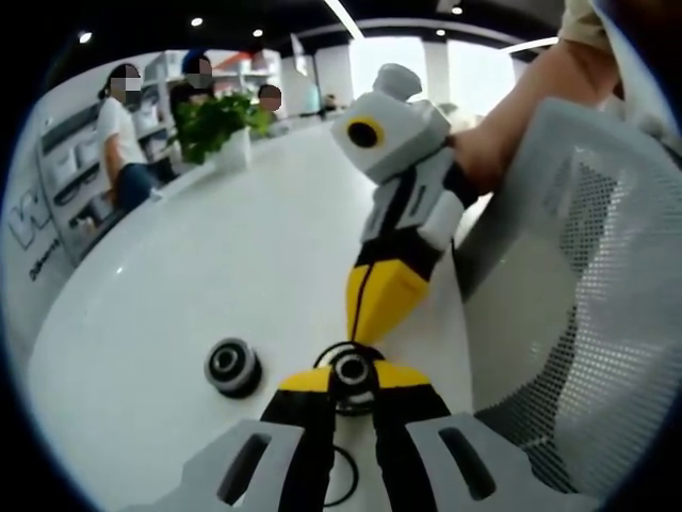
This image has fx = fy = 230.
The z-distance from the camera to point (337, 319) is 0.176 m.
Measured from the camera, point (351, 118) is 0.135 m away.
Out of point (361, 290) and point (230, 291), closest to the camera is point (361, 290).
